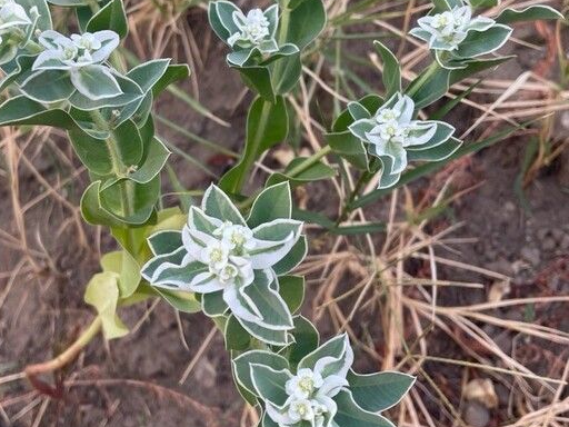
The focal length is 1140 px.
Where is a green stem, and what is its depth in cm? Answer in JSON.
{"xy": [276, 68], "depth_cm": 62.2}
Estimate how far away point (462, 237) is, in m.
0.735
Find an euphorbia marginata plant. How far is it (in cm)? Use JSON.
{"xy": [230, 222], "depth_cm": 51.3}
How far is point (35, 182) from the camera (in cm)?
80.4
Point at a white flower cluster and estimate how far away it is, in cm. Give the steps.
Pixel: (230, 262)
Endpoints: (181, 235), (290, 313)
Size in pixels = sqrt((290 - 181)**2 + (313 - 235)**2) = 134 px
True size ~ 5.9 cm
Depth = focal length * true size / size in pixels = 1140 * 5.9 / 134 = 50.2 cm
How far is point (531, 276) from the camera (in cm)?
71.5
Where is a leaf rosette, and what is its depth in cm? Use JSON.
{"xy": [312, 406], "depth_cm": 51.1}
